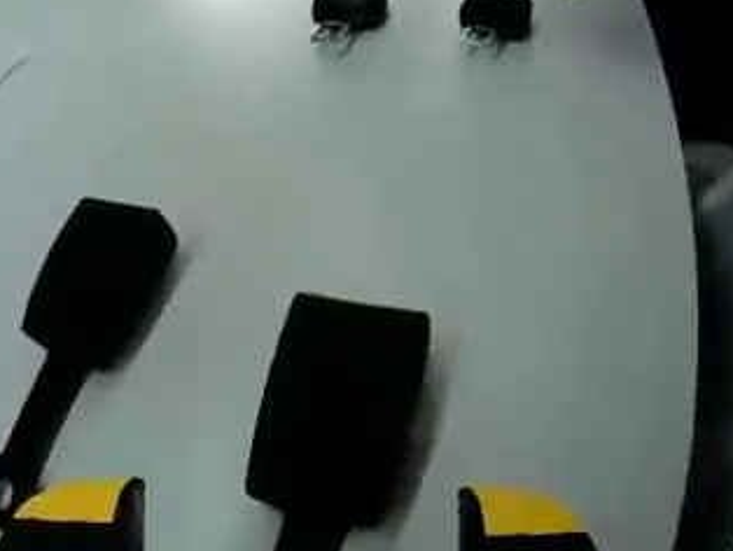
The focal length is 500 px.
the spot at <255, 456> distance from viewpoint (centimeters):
15.1
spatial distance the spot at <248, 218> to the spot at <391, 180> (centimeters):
7.3
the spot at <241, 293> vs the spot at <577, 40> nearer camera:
spot at <241, 293>
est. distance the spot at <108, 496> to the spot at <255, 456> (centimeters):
6.5
